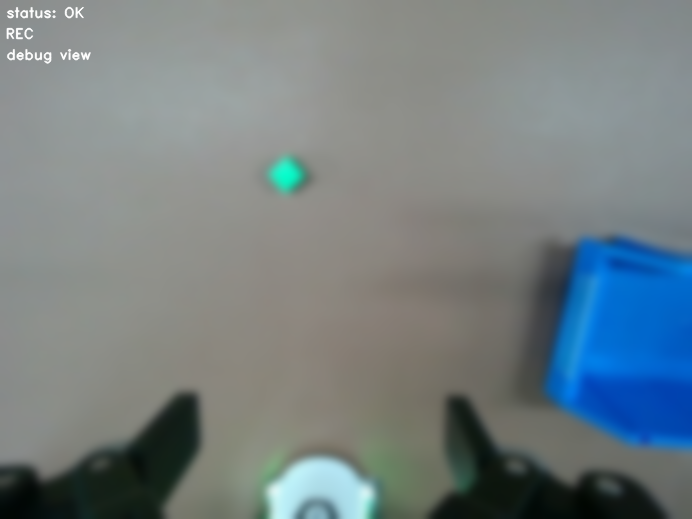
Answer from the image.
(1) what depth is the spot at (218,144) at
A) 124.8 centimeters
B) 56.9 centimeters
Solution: B) 56.9 centimeters
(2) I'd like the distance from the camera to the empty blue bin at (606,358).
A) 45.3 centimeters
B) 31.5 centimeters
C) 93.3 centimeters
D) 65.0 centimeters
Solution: D) 65.0 centimeters
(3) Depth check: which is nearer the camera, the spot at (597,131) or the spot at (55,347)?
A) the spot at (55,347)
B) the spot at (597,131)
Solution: B) the spot at (597,131)
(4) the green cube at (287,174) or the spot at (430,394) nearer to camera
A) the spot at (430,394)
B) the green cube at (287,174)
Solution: B) the green cube at (287,174)
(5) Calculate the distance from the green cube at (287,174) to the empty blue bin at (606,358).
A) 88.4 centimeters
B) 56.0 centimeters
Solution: B) 56.0 centimeters
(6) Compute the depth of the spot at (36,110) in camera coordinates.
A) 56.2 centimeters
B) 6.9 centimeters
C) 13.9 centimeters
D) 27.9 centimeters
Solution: A) 56.2 centimeters
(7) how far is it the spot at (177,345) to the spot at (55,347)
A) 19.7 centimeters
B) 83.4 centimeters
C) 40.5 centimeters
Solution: A) 19.7 centimeters
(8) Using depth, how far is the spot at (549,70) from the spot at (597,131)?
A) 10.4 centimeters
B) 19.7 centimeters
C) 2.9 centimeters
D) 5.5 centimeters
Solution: A) 10.4 centimeters
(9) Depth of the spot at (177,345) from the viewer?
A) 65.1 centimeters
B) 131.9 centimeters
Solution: A) 65.1 centimeters
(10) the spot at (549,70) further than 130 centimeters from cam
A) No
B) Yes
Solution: A) No
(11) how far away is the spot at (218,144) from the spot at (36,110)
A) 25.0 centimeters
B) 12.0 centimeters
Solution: A) 25.0 centimeters
